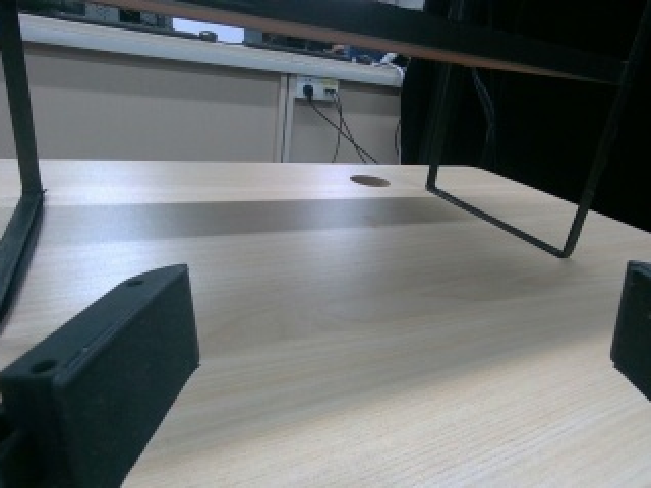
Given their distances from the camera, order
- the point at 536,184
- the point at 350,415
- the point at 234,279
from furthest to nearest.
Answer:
the point at 536,184 → the point at 234,279 → the point at 350,415

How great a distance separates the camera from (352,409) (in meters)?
0.23

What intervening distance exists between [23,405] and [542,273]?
450mm

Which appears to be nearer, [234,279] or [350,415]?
[350,415]

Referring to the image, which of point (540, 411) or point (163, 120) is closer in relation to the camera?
point (540, 411)

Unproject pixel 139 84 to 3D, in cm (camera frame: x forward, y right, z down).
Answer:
(154.7, -62.1, -53.7)

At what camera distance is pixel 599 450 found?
21.0 cm

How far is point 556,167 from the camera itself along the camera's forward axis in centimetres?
126.9

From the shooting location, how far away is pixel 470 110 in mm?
1562

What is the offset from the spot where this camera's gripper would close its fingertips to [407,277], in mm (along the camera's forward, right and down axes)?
(273, 53, 22)

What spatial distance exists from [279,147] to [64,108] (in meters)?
0.74

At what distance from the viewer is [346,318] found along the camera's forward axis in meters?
0.31

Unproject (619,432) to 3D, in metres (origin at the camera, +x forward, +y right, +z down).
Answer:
(0.224, 0.160, 0.103)

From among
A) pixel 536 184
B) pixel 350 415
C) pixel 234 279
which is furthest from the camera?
pixel 536 184

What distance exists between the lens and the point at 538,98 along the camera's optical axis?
130.9 centimetres

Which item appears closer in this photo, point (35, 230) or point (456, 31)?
point (456, 31)

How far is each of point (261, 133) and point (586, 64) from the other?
1557mm

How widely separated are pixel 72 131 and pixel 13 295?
1.43 metres

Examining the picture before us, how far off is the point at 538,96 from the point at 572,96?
0.12m

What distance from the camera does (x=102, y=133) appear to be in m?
1.56

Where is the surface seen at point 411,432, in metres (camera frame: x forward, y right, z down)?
(0.214, 0.043, 0.093)

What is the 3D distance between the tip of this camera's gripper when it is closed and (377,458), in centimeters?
12.4

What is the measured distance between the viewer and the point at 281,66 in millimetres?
1709

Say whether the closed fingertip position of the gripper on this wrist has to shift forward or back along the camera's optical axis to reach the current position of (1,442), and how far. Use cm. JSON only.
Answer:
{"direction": "back", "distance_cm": 5.3}

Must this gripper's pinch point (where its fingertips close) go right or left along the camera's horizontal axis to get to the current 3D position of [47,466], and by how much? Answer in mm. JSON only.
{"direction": "left", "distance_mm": 56}

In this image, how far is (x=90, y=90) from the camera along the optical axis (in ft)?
4.91

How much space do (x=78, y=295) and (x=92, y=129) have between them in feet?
4.70
